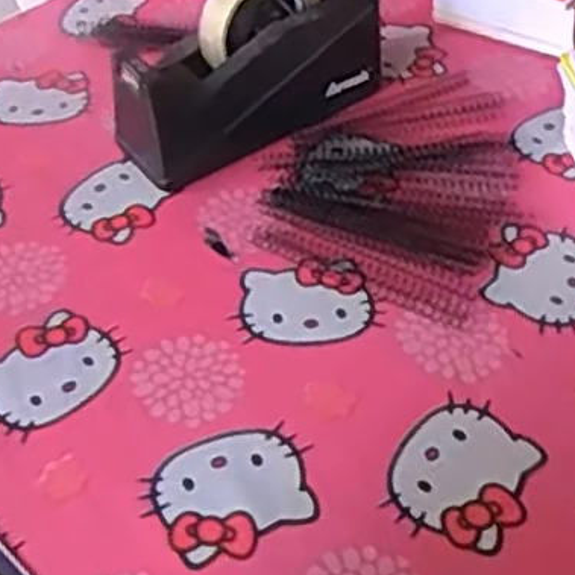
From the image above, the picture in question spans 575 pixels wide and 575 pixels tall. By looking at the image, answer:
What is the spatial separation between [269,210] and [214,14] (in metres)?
0.145

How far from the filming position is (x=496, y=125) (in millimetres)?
768

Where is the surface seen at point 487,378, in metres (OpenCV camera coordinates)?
(0.118, 0.053, 0.606)

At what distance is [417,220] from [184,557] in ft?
0.918

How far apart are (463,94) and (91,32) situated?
13.51 inches

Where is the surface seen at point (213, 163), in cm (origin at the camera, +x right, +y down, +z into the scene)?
(-5.5, -9.3, 74.7)

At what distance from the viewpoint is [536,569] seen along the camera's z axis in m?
0.523

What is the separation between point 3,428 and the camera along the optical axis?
1.981 feet

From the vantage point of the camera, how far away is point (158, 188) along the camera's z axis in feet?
2.412

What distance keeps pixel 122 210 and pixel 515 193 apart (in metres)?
0.281

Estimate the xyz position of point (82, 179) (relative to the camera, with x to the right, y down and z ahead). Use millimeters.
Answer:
(-152, -80, 751)

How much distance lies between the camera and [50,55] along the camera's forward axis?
872 millimetres

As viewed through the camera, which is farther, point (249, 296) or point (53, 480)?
point (249, 296)

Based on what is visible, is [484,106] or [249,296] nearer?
[249,296]

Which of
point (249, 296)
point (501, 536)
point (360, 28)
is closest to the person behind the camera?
point (501, 536)

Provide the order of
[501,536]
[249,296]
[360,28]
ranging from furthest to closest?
[360,28] → [249,296] → [501,536]

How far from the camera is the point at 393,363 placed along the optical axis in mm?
617

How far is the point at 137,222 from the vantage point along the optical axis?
719 mm

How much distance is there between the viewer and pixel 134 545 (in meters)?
0.544

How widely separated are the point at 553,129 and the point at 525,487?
311mm

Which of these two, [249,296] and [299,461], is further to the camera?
[249,296]

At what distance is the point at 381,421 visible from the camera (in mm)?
589

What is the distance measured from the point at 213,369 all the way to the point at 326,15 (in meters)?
0.282
